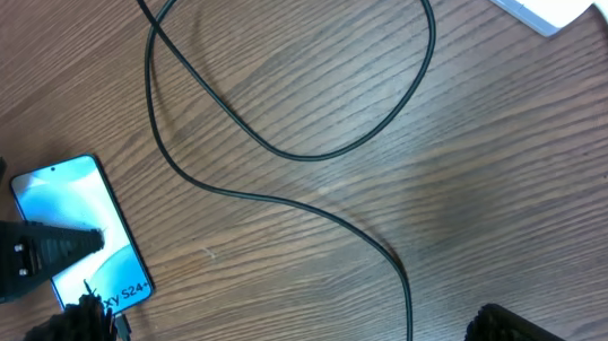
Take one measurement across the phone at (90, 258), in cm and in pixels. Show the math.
True span ≈ 16.9 cm
Edge pixels: (50, 166), (115, 313)
Span in the image = √((115 - 50)² + (313 - 166)²) = 161 px
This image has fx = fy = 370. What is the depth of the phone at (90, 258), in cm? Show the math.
Depth = focal length · true span / span in the image = 370 · 16.9 / 161 = 38.8 cm
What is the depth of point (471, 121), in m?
0.270
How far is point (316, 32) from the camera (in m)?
0.295
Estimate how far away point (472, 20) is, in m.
0.262
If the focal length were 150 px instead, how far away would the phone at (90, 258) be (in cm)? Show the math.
Depth = focal length · true span / span in the image = 150 · 16.9 / 161 = 15.7 cm
